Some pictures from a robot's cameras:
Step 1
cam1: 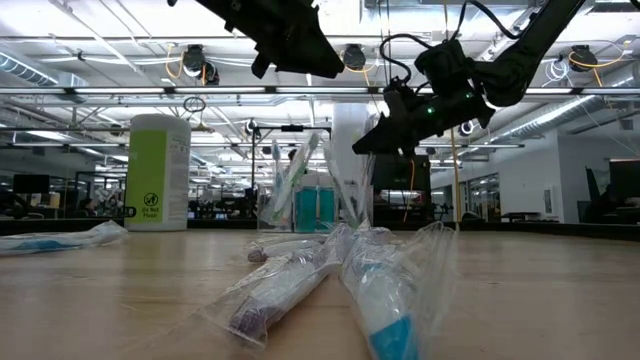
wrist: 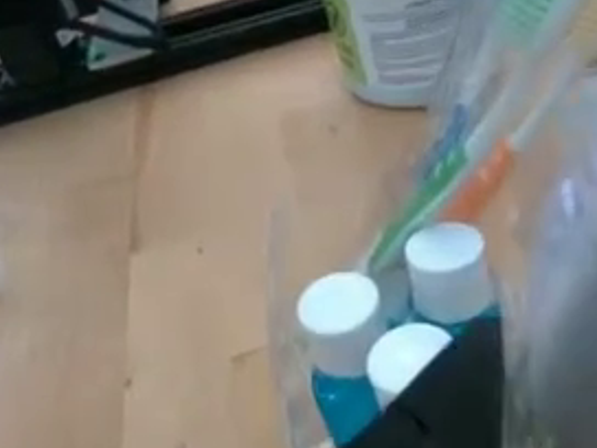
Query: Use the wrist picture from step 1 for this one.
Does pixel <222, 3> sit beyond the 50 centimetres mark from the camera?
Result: yes
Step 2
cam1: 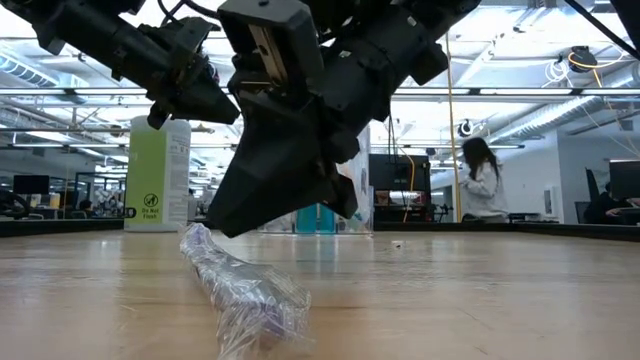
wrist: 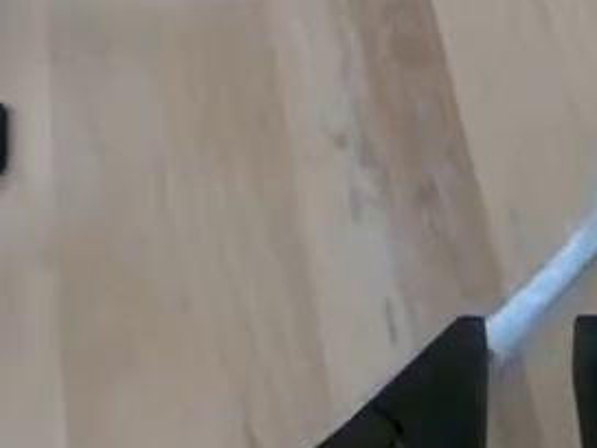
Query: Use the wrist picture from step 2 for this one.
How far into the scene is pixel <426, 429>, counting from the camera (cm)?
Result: 6.8 centimetres
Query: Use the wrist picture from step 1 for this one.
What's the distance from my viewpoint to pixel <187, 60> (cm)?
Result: 56.8 centimetres
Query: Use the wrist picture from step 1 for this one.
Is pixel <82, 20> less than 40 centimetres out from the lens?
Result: no
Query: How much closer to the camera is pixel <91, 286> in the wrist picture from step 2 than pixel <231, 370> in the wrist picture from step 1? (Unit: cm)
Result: 9.8 centimetres
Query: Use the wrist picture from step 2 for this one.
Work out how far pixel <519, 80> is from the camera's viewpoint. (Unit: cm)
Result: 14.0 centimetres
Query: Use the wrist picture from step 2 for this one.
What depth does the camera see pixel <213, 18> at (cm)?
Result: 20.7 centimetres
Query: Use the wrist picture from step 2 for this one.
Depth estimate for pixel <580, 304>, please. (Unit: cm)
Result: 12.4 centimetres
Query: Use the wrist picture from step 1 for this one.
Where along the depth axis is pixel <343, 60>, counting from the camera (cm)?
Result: 45.4 centimetres
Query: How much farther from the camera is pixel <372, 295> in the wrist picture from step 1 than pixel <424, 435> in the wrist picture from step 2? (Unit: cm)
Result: 12.4 centimetres
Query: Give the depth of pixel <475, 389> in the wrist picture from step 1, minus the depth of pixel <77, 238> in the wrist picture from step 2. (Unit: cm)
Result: -15.5 centimetres
